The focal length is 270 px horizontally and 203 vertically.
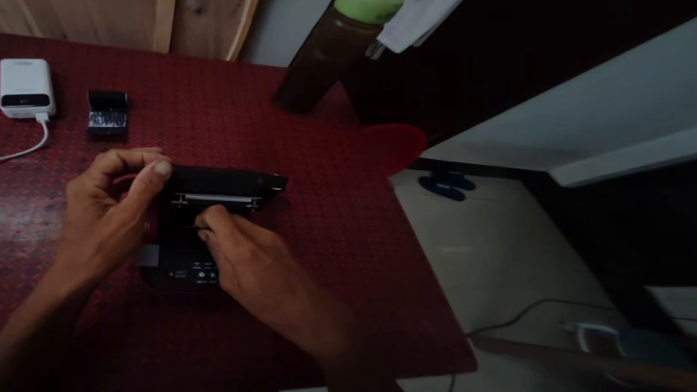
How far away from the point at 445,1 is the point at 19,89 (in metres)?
0.86

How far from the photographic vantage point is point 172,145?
35.4 centimetres

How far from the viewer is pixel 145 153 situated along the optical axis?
0.571 ft

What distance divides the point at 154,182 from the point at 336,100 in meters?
0.55

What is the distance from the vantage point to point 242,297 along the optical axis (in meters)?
0.19

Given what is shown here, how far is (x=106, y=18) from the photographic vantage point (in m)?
0.41

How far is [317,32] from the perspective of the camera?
1.414 feet

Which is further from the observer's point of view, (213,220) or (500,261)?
(500,261)

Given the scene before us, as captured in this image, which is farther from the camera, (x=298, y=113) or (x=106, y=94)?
(x=298, y=113)

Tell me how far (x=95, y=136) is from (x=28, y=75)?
6.34 inches

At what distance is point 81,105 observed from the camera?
294mm

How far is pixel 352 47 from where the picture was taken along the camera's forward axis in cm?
46.2

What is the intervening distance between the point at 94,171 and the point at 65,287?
0.11 meters

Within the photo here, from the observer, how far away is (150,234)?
0.21m

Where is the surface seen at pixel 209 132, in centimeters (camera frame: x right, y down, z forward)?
(-20.6, -14.1, 40.7)

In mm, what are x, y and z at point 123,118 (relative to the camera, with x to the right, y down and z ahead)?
(-323, -165, 323)

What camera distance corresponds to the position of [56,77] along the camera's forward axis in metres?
0.28

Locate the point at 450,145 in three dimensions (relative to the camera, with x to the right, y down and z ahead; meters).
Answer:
(0.443, -0.333, 1.770)

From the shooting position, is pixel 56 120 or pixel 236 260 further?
pixel 56 120

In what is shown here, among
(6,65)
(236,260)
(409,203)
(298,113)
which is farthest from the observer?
(409,203)

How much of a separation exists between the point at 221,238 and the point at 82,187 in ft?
0.38

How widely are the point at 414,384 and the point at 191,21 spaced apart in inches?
66.55

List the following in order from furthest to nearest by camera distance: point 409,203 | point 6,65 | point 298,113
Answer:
point 409,203
point 298,113
point 6,65
